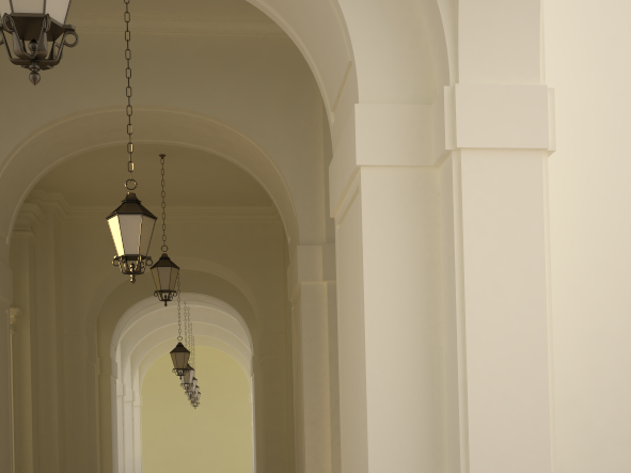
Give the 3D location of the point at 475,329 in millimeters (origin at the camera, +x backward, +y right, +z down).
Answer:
(-6112, 1045, 598)

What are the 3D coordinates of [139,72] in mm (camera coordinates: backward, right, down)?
(-11386, -2027, -1841)

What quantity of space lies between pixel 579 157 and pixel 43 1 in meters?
5.33

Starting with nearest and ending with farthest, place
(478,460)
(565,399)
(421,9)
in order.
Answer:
(478,460), (421,9), (565,399)

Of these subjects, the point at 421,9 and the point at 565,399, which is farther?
the point at 565,399

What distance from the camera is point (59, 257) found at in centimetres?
1890

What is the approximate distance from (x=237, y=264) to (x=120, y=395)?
46.5 feet

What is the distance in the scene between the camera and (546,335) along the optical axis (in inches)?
242

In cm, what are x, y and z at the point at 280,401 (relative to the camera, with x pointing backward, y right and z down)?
(-1911, -73, 337)

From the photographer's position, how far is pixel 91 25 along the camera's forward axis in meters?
11.4

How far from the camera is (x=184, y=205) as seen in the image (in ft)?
64.0

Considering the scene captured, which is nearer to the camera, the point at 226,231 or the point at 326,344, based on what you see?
the point at 326,344

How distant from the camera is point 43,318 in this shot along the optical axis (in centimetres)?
1799

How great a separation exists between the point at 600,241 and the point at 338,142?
8.23 ft

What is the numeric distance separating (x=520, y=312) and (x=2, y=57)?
7.46m

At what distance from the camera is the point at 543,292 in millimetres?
6216

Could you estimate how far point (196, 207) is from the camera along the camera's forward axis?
19610 millimetres

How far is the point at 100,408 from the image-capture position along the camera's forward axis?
23.0 meters

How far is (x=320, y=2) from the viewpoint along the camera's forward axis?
23.9ft

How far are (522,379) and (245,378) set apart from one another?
40.2 metres

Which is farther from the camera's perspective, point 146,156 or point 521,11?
point 146,156

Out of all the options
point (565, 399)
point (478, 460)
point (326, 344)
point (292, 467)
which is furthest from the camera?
point (292, 467)

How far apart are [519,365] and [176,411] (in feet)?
132
